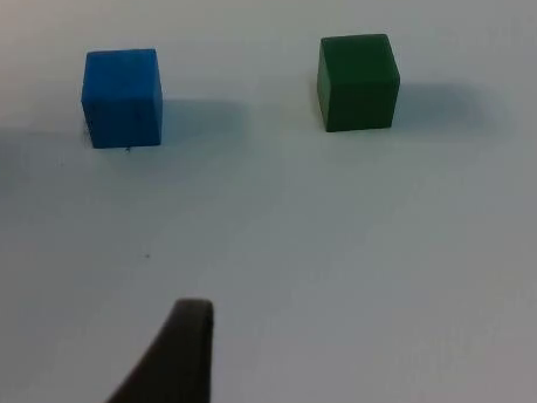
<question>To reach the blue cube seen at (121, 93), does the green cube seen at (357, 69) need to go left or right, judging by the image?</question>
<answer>left</answer>
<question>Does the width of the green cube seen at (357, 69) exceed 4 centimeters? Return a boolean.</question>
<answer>true</answer>
